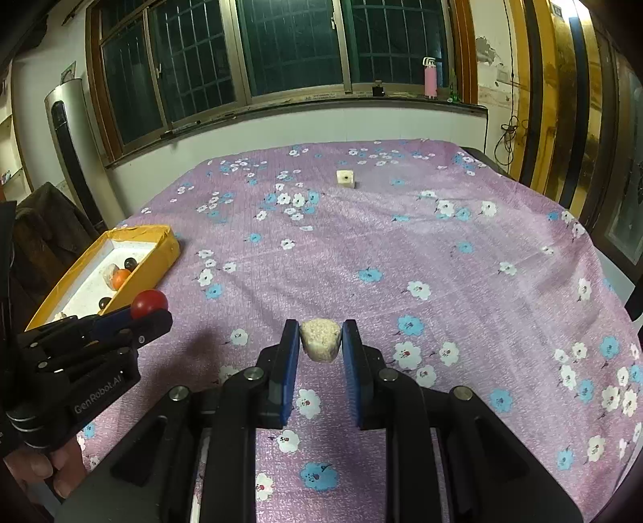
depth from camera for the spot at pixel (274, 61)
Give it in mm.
1027
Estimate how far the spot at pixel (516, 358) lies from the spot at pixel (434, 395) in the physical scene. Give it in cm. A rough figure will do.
14
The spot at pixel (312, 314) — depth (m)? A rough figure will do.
0.21
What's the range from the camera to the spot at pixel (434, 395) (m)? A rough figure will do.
0.07
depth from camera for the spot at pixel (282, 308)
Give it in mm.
217
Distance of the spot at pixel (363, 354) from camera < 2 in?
No
